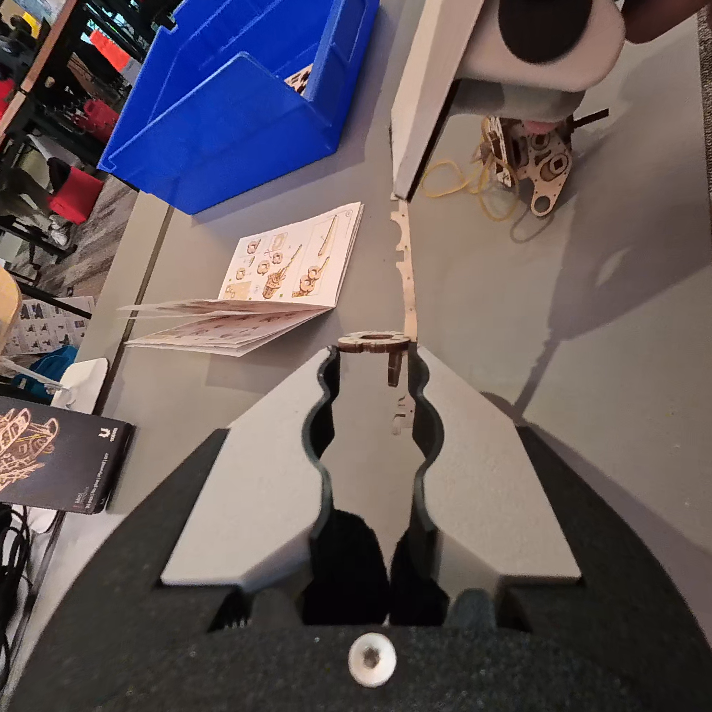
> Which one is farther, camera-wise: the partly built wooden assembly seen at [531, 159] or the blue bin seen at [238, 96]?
The blue bin is more distant.
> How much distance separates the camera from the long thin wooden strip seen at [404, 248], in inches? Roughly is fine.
About 6 inches.
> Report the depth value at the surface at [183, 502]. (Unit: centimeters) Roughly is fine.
8 centimeters from the camera.
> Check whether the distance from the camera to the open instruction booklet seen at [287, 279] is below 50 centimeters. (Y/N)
Y
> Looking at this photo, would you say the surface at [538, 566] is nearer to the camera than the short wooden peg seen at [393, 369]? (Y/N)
Y
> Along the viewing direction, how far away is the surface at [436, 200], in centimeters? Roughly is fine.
That's 27 centimeters.
